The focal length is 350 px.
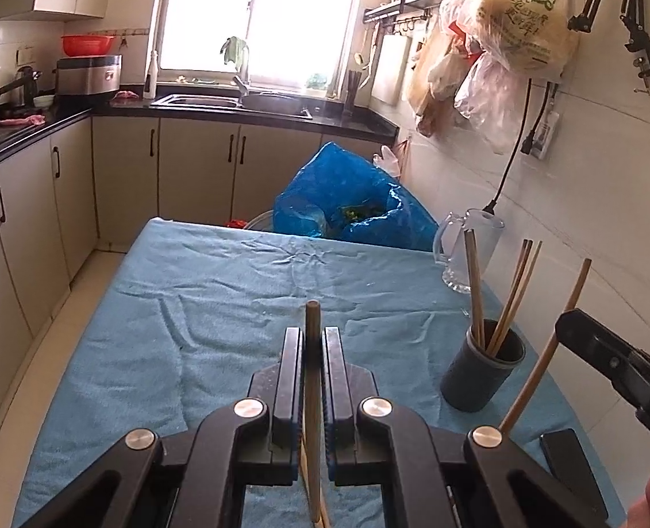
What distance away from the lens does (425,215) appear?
3.082 ft

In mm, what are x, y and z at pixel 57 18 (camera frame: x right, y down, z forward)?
(-1371, -1246, 1074)

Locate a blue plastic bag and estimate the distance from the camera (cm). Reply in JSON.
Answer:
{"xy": [351, 202], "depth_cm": 98.6}

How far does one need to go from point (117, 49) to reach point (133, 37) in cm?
11.9

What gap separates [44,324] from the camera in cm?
107.7

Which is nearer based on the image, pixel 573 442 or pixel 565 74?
pixel 573 442

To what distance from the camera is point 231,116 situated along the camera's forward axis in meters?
1.380

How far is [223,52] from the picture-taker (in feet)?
4.935

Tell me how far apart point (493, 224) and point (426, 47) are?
885 millimetres

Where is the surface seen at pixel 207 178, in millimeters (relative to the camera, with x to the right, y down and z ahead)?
(-533, -387, 1513)

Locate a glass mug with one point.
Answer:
(485,243)

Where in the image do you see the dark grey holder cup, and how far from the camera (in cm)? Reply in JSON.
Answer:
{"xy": [483, 372], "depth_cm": 37.1}

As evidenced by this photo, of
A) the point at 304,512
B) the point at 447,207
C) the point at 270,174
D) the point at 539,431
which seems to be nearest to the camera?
the point at 304,512

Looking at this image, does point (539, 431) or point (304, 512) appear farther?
point (539, 431)

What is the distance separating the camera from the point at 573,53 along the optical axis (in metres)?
0.506

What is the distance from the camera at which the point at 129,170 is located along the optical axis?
142.8 cm

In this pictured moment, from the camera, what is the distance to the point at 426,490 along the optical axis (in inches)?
2.15

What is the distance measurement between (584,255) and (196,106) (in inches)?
62.05

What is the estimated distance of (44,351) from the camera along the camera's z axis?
1.025m

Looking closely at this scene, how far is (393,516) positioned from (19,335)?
138.6 centimetres

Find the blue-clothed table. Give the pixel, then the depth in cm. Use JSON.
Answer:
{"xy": [213, 323], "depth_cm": 45.4}
